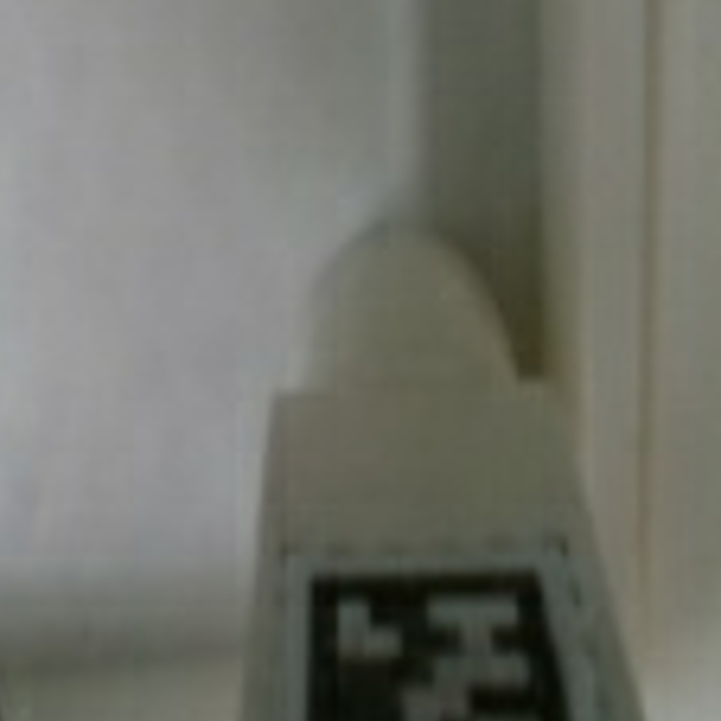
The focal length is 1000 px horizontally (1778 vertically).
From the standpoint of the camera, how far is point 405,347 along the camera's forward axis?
0.391 feet

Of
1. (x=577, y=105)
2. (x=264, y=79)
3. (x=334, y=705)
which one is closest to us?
(x=334, y=705)

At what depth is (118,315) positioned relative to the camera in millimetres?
137

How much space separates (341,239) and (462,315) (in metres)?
0.020

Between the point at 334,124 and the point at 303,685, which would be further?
the point at 334,124

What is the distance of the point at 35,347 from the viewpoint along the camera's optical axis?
0.137 meters

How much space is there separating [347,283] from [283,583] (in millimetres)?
45

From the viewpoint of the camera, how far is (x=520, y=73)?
0.131m

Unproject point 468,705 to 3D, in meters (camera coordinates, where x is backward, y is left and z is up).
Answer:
(-0.078, -0.008, -0.015)

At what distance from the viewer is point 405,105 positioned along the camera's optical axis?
0.132 meters

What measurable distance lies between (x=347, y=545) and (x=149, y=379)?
0.056m

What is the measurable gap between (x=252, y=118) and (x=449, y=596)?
5.8 centimetres

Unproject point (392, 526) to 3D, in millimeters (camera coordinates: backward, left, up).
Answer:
(-92, -3, -8)

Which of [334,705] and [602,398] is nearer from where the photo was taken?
[334,705]

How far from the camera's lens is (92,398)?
13.9cm

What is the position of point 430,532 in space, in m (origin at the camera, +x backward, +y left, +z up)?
(-0.091, -0.006, -0.009)

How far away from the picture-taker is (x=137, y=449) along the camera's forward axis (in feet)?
0.463

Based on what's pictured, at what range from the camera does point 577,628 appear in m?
0.083

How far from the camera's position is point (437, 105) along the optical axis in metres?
0.132

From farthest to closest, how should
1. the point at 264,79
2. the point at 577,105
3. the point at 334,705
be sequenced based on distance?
the point at 264,79
the point at 577,105
the point at 334,705

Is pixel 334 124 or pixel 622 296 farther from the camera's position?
pixel 334 124

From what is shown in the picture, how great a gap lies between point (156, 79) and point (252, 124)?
0.042ft

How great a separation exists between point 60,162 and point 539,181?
0.208ft
